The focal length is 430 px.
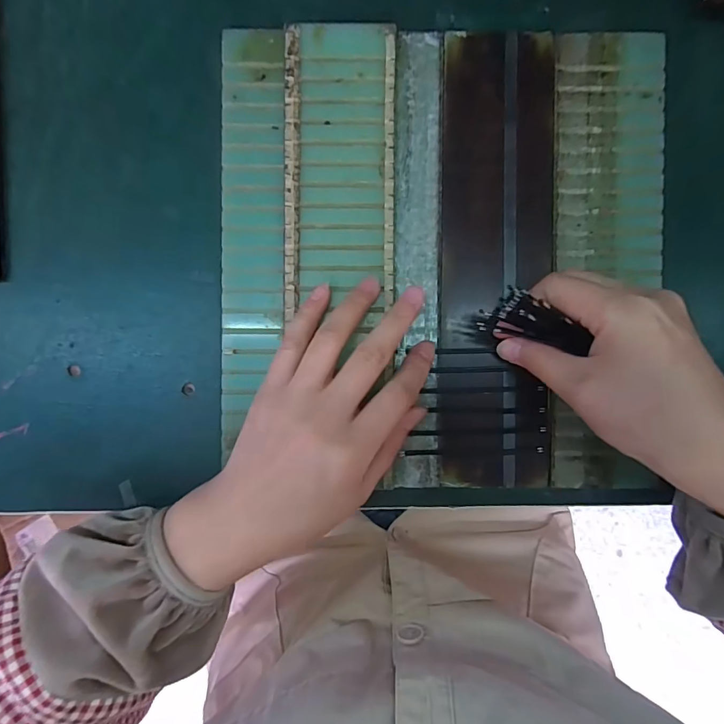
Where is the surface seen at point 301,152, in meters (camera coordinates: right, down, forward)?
(-0.035, -0.120, 0.253)

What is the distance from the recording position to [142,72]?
0.268 metres

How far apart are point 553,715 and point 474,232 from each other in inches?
9.74

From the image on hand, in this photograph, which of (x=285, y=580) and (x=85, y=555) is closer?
(x=85, y=555)

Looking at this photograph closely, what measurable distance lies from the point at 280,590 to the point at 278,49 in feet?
1.321

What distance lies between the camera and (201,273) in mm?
262

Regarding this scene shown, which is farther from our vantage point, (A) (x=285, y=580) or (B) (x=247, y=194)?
(A) (x=285, y=580)

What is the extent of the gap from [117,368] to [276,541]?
0.470 feet

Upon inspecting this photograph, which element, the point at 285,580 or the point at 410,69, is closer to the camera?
the point at 410,69

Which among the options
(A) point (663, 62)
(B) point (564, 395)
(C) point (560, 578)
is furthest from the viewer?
(C) point (560, 578)

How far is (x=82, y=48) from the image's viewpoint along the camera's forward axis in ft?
0.891

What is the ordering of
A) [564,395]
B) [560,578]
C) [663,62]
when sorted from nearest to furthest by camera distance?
[564,395]
[663,62]
[560,578]

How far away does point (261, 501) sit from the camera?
0.694 ft

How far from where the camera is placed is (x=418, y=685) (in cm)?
19.6

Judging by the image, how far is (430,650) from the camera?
0.256 meters

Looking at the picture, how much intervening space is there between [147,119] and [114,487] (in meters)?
0.222

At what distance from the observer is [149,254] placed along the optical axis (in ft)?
0.868

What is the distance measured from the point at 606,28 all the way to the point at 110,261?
0.324 m

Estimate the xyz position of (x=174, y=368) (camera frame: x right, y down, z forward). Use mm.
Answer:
(-113, 4, 263)

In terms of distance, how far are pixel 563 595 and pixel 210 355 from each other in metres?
0.360

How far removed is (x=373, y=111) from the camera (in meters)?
0.252

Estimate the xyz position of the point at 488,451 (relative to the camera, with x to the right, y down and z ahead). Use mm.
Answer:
(76, 54, 252)

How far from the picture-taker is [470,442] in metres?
0.253
